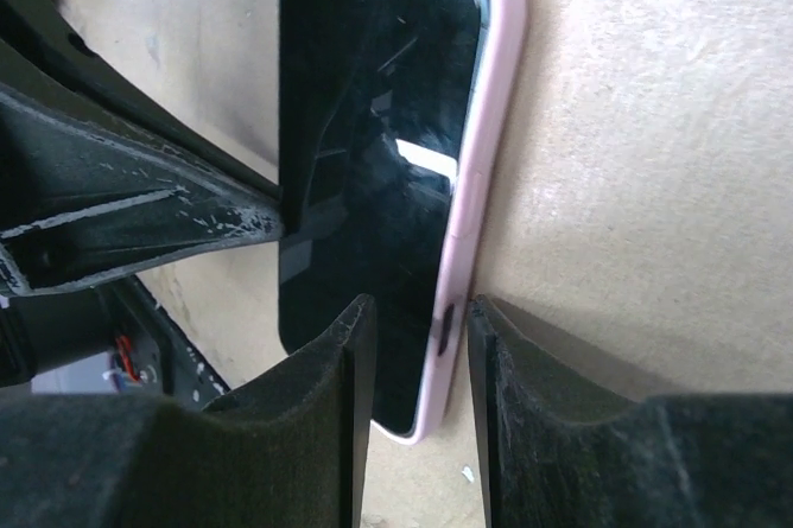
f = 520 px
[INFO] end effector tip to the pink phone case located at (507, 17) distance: 3.1 in.
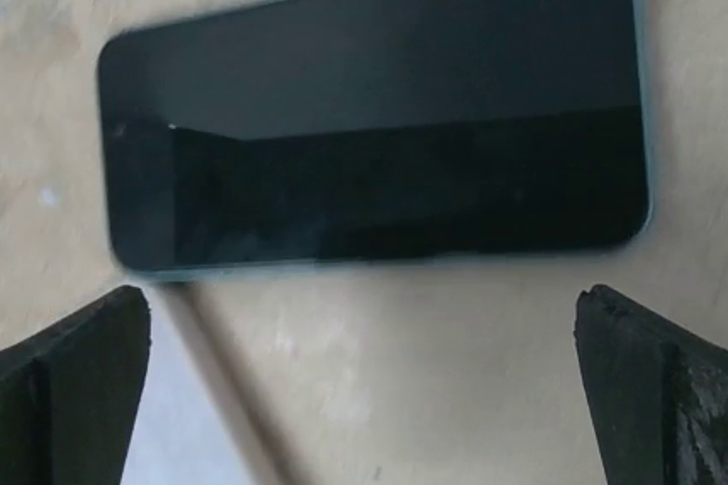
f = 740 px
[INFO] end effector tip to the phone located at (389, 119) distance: 2.2 in.
